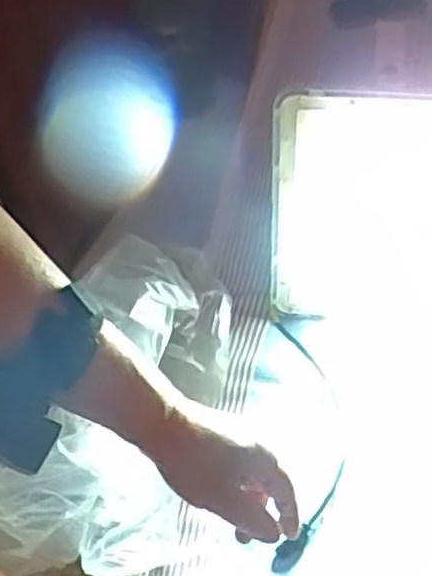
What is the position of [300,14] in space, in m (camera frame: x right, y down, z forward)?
(0.171, -0.538, 1.509)

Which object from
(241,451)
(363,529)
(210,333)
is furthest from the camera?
(210,333)

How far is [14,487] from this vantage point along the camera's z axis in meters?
0.53

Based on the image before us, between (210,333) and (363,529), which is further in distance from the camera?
(210,333)

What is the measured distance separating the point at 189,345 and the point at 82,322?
0.38 m

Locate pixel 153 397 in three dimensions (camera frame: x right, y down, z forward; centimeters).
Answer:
(-3.7, 6.6, 44.0)

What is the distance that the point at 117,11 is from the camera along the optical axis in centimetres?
145.7

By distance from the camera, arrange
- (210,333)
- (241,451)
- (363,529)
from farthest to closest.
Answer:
(210,333), (363,529), (241,451)

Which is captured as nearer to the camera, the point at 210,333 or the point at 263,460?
the point at 263,460

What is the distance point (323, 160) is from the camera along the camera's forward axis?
2.322 feet

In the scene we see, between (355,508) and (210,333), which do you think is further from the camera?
(210,333)

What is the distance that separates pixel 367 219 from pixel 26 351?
17.62 inches

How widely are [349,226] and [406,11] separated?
0.77 meters

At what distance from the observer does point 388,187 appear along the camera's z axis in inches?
28.24

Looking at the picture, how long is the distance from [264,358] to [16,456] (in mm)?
419

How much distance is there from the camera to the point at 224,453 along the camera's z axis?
45.5 centimetres

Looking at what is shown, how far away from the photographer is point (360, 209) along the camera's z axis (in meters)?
0.75

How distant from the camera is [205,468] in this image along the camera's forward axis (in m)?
0.45

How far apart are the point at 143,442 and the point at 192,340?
32.7cm

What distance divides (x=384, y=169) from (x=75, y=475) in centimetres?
40.1

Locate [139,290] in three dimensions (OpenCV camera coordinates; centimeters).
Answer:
(-6.5, 0.4, 64.8)

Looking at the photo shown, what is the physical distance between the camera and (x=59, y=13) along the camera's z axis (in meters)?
1.38

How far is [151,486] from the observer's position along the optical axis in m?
0.54
